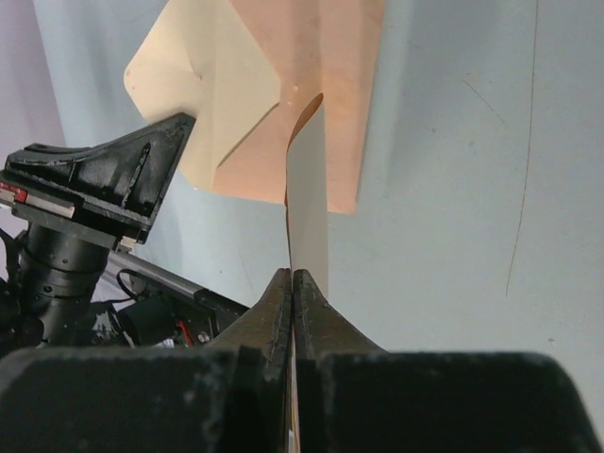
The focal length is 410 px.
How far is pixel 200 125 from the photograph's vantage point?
30.0cm

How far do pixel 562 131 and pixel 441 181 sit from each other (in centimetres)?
7.0

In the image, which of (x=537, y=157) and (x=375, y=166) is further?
(x=375, y=166)

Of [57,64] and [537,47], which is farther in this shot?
[57,64]

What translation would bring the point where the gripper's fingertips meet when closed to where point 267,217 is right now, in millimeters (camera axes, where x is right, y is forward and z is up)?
(-28, 226, 26)

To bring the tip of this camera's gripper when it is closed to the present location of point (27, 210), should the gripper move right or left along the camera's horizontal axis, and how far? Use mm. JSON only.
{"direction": "left", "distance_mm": 175}

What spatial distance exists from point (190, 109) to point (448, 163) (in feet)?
0.600

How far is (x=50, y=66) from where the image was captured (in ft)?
1.999

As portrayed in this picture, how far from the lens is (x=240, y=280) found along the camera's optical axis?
17.11 inches

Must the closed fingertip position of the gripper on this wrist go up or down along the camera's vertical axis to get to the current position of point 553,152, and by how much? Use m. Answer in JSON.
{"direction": "up", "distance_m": 0.056}

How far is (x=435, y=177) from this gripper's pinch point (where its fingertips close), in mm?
148

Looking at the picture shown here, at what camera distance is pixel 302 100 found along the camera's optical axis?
299 millimetres

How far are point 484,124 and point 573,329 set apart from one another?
0.126 metres

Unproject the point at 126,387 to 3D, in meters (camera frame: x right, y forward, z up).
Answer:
(-0.014, 0.032, -0.013)

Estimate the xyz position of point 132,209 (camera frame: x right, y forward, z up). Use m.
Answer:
(-0.122, 0.289, 0.012)

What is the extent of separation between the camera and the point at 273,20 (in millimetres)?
286

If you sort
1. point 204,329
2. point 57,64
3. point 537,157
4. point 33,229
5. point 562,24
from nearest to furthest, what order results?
point 562,24 → point 537,157 → point 33,229 → point 204,329 → point 57,64

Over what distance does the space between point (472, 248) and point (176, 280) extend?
379 millimetres

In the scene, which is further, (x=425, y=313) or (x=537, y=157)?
(x=425, y=313)

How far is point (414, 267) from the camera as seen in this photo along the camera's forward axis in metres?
0.287

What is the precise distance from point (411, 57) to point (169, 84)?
16.5 centimetres

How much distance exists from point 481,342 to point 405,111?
15.9 cm

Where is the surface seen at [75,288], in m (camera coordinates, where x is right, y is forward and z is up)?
(-0.168, 0.296, -0.046)

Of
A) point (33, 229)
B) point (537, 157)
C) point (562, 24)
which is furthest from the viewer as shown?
point (33, 229)

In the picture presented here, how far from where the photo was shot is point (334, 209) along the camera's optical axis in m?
0.319

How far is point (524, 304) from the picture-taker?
244 millimetres

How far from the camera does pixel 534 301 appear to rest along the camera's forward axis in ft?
0.785
